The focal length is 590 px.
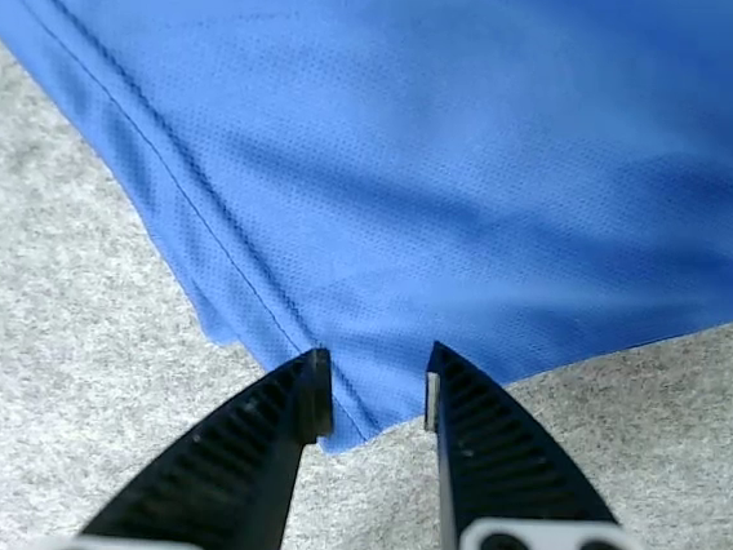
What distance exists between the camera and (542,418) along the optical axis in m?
0.213

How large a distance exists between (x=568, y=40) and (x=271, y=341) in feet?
0.400

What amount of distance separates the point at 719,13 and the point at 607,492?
6.97 inches

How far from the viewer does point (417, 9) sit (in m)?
0.137

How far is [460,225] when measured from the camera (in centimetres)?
16.9

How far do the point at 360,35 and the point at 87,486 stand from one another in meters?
0.197

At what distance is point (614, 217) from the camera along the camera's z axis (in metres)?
0.168

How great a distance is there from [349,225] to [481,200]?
0.038 metres

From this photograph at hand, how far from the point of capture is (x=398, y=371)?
20.0 cm

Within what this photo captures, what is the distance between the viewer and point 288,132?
154mm

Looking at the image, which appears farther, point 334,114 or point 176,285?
point 176,285

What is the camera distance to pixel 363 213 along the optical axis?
166 millimetres

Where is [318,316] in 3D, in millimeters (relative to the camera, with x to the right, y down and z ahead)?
(-15, 13, 187)

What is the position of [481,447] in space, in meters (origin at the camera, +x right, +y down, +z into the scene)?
(0.019, 0.028, 0.096)

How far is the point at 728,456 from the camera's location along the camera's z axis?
22.4 cm

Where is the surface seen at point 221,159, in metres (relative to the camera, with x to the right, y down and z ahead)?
(-0.039, -0.031, 0.157)

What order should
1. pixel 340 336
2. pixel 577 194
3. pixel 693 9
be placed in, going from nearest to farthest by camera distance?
pixel 693 9 < pixel 577 194 < pixel 340 336

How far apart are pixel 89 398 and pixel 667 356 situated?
7.75 inches

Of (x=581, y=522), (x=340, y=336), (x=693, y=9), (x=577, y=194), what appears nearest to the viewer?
(x=581, y=522)

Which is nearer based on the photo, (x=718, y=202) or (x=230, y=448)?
(x=230, y=448)

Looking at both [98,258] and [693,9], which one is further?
[98,258]

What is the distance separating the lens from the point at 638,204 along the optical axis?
6.52 inches
